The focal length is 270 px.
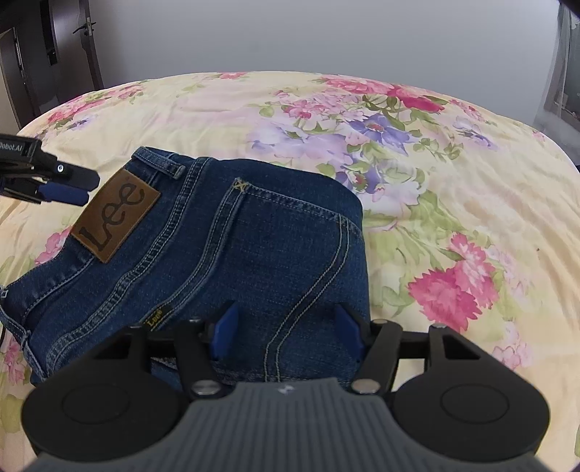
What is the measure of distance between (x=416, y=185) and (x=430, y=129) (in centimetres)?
17.8

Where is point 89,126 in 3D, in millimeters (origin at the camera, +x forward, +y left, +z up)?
(447, 443, 263)

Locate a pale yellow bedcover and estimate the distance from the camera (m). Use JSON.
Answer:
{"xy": [435, 182], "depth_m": 0.283}

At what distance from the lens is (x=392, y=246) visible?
0.23m

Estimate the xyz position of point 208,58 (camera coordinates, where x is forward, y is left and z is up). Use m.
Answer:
(1.532, 0.551, 1.307)

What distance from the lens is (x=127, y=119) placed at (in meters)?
0.44

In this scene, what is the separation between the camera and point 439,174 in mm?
295

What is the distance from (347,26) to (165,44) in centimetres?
132.4

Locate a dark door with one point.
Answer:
[54, 43]

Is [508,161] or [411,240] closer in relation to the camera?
[411,240]

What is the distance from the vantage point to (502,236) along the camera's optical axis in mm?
235

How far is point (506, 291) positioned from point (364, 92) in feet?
1.45

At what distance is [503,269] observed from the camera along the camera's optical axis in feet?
0.69

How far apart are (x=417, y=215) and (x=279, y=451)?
10.31 inches

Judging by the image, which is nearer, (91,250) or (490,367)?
(490,367)

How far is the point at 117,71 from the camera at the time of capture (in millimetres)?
1702

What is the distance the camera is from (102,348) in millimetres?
68

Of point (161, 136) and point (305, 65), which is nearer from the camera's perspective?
point (161, 136)

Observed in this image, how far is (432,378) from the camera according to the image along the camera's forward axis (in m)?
0.06
